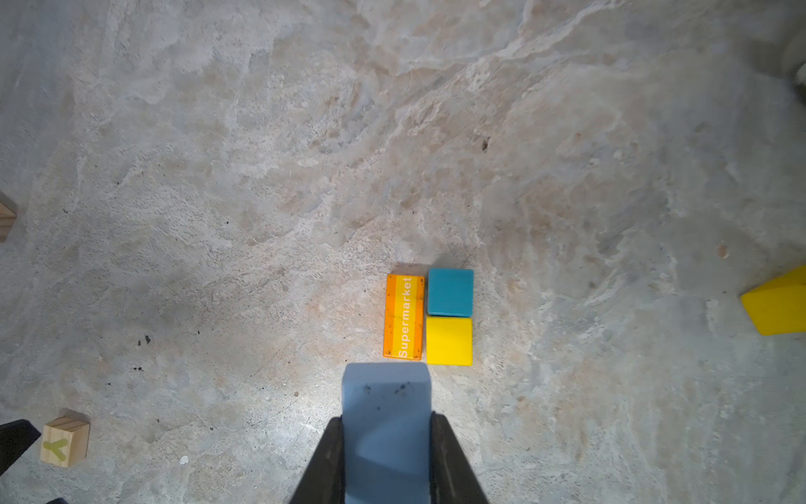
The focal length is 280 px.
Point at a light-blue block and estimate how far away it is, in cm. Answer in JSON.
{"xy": [449, 282], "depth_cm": 19.0}
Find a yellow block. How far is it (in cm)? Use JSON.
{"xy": [449, 331], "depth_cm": 19.0}
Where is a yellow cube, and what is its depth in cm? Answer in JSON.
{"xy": [65, 433], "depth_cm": 24.4}
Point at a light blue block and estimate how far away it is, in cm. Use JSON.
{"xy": [384, 389], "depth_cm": 9.0}
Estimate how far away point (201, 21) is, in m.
0.242
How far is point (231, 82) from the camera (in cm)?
23.9
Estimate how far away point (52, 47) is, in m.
0.260
